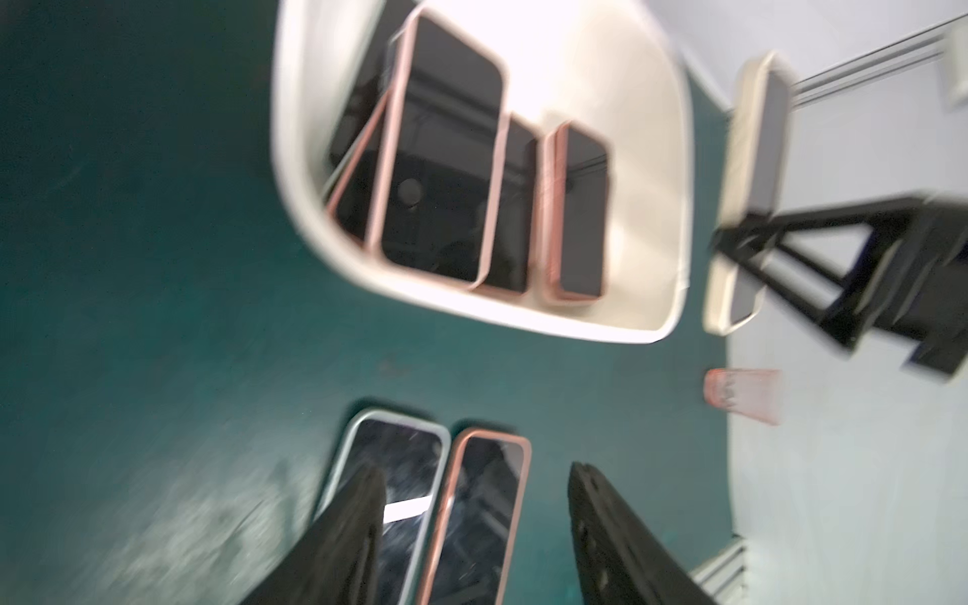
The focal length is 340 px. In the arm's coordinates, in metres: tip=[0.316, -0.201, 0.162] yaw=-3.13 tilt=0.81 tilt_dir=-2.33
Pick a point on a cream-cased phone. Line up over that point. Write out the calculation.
Cream-cased phone: at (760, 131)
Spot straight below the gripper: (342, 394)
Gap right in the picture ≈ 0.179 m
Gap up in the picture ≈ 0.143 m
Picture right, in the arm's axes = (cos(yaw), sin(yaw)) = (cos(-3.13), sin(-3.13)) = (-1.000, -0.012)
Picture up, in the arm's axes = (-sin(yaw), cos(yaw)) = (0.012, -1.000)
Move = gap right · picture right + gap up · picture up = 0.179 · (-1.000, -0.012) + 0.143 · (0.012, -1.000) = (-0.177, -0.145) m
New position = tip + move = (0.316, -0.201) + (-0.177, -0.145) = (0.139, -0.346) m
Length of the move = √((-0.177)² + (-0.145)²) = 0.229 m
Lined up before moving (within 0.02 m)? 0.229 ≥ 0.02, so no
